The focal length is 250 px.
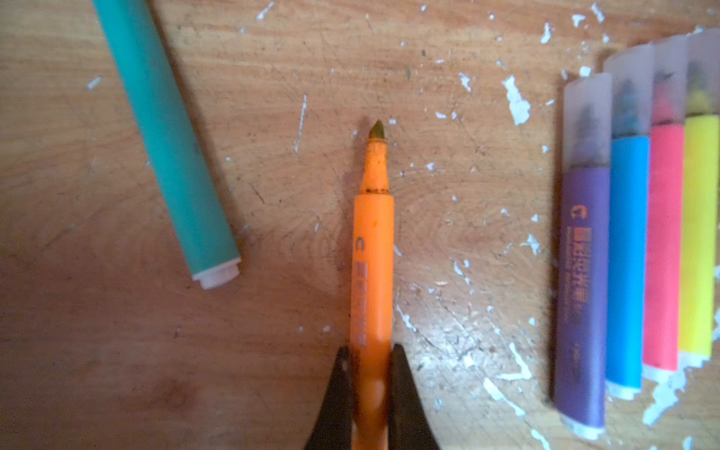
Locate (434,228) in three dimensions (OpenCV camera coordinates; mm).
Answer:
(28, 5, 105)

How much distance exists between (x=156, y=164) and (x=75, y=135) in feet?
0.124

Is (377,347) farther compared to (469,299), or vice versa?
(469,299)

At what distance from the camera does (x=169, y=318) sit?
0.301 feet

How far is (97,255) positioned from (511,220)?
0.160 metres

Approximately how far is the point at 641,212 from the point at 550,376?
0.074 meters

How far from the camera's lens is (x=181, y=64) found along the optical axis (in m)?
0.094

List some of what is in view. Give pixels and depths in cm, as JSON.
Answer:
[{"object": "orange pen", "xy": [372, 249], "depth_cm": 8.8}]

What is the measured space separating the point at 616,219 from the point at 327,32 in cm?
13.8

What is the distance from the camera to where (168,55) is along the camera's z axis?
0.308ft

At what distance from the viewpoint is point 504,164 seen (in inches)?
4.31

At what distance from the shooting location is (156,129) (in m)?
0.081

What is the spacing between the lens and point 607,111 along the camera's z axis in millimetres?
103

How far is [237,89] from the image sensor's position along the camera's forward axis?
0.097 m

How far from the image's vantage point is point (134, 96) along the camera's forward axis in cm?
8.1

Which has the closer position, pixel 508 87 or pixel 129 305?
pixel 129 305

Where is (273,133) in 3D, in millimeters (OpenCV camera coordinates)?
(-36, -30, 98)
